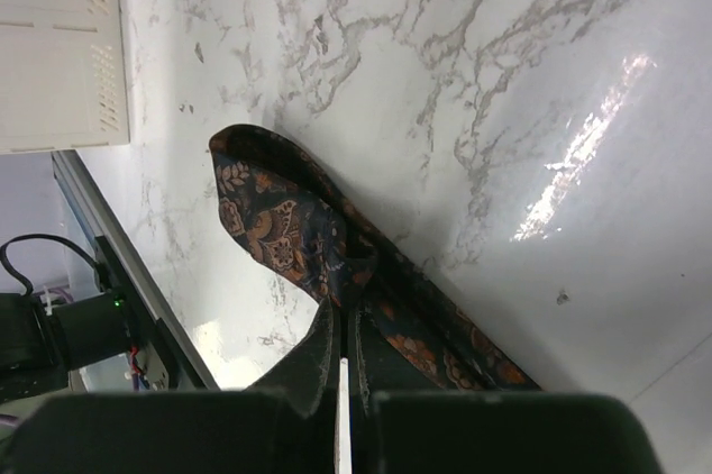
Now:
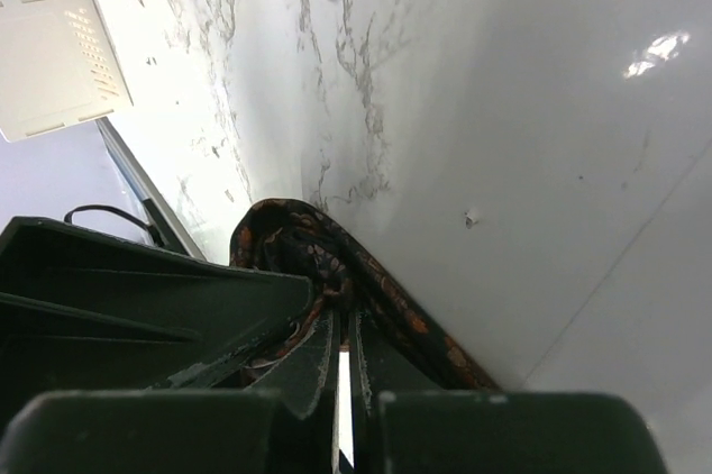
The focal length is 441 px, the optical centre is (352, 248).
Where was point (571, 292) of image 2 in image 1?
[653, 362]
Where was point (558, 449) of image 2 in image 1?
on the gripper
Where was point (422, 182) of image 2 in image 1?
[518, 262]
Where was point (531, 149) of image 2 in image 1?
[640, 250]
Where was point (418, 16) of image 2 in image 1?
[555, 138]
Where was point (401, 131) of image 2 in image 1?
[508, 219]
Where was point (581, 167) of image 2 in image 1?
[684, 268]
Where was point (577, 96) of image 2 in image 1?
[692, 218]
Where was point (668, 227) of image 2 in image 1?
out of view
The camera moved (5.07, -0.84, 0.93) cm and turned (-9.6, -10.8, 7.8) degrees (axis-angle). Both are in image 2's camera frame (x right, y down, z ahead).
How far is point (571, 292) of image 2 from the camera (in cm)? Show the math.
Same point in image 1: (653, 362)
Lens distortion: small
Without the rotation = (653, 362) rotated by (9.6, 10.8, -7.8) degrees = (795, 245)
Shift in x = 795 - 571 = 224 px
Pixels from centre = 795 - 352 = 443 px
Depth = (focal length * move right - pixels from centre * move ahead) / shift = (441 * 5.07 - 443 * 0.93) / 224 = (2235.87 - 411.99) / 224 = 1823.88 / 224 = 8.1 cm
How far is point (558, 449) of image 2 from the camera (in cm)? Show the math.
Same point in image 1: it moves with the camera, so can't triangulate
Estimated depth: about 3.2 cm
